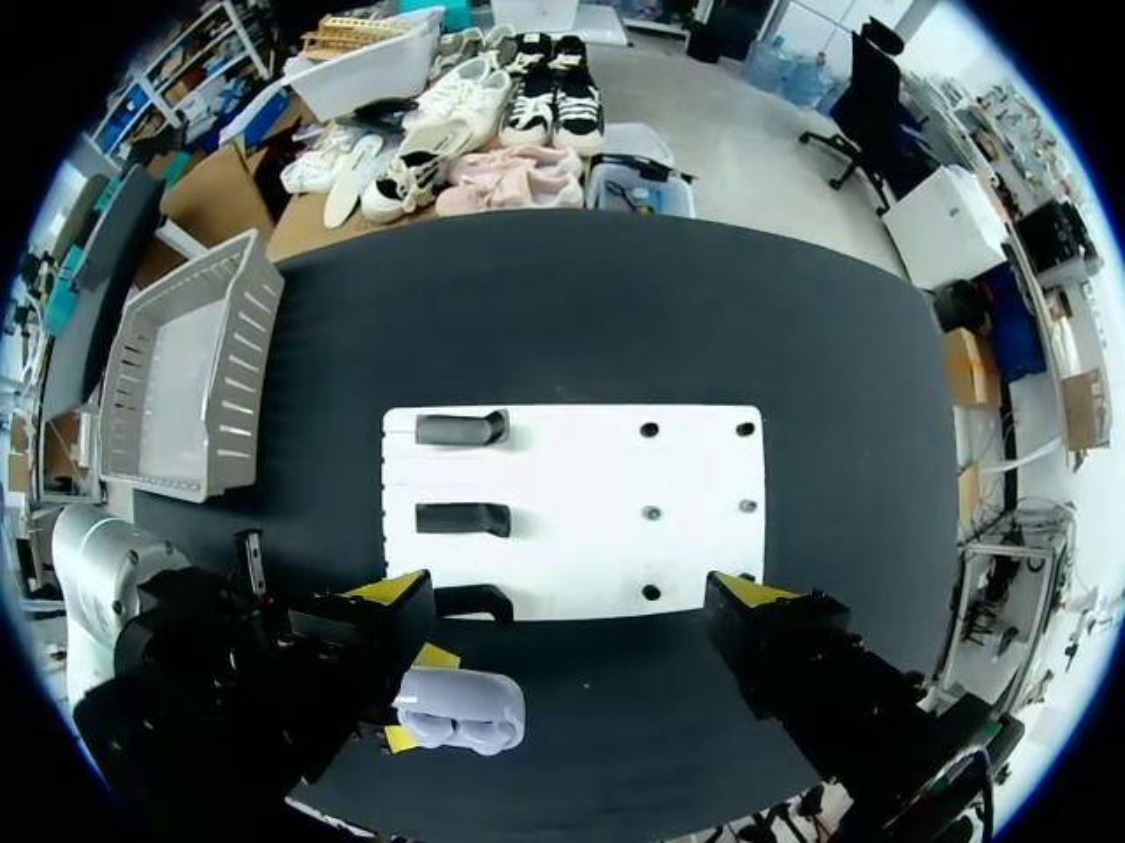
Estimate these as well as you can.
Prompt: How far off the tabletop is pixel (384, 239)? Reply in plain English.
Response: It's 0.0 cm up.

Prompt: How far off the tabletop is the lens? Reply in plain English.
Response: It's 27.3 cm up.

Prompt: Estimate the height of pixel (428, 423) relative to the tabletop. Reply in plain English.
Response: Its height is 3.5 cm.

